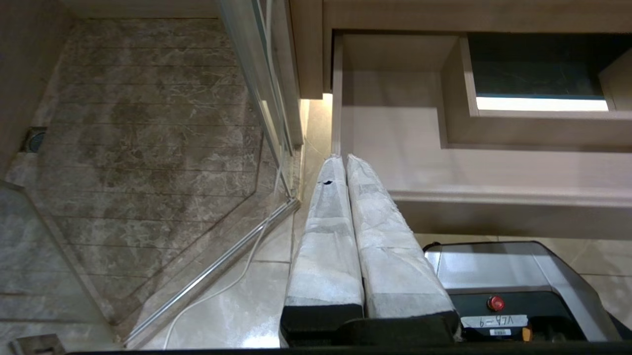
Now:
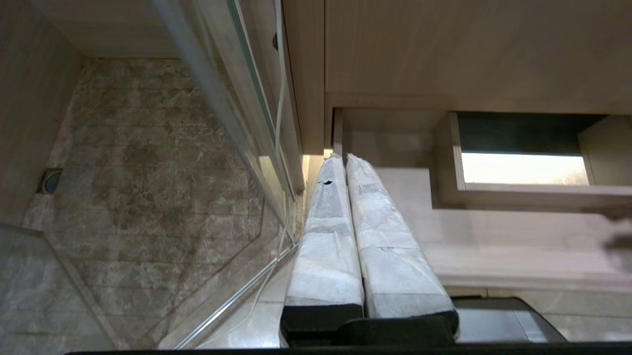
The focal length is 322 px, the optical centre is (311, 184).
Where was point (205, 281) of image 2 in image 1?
[196, 239]
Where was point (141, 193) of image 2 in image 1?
[130, 150]
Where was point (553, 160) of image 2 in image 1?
[570, 102]
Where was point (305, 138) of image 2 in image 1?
[302, 76]
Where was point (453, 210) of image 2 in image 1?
[464, 149]
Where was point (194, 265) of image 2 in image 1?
[184, 223]
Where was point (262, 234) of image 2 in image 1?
[258, 191]
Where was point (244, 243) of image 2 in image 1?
[238, 200]
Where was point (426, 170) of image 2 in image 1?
[434, 109]
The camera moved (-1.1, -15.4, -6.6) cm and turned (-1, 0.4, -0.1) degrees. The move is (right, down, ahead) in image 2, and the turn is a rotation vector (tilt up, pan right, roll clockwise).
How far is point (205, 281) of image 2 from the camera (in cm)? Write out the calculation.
Same point in image 1: (196, 239)
Lens distortion: small
With the camera's turn undone = (196, 239) rotated by (1, -0.4, 0.1) degrees = (194, 233)
Shift in y = 233 − 281 = -48 px
Pixels from centre = 233 − 184 = 49 px
Depth = (focal length × move down − pixels from centre × move ahead) ÷ shift = (322 × (-15.4) − 49 × (-6.6)) ÷ (-48) = (-4958.8 − (-323.4)) ÷ (-48) = -4635.4 ÷ (-48) = 96.6 cm
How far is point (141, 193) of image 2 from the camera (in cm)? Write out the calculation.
Same point in image 1: (130, 150)
Lens distortion: small
With the camera's turn undone = (130, 150) rotated by (1, -0.4, 0.1) degrees = (127, 144)
Shift in y = 144 − 193 = -49 px
Pixels from centre = 144 − 184 = -40 px
Depth = (focal length × move down − pixels from centre × move ahead) ÷ shift = (322 × (-15.4) − (-40) × (-6.6)) ÷ (-49) = (-4958.8 − 264) ÷ (-49) = -5222.8 ÷ (-49) = 106.6 cm
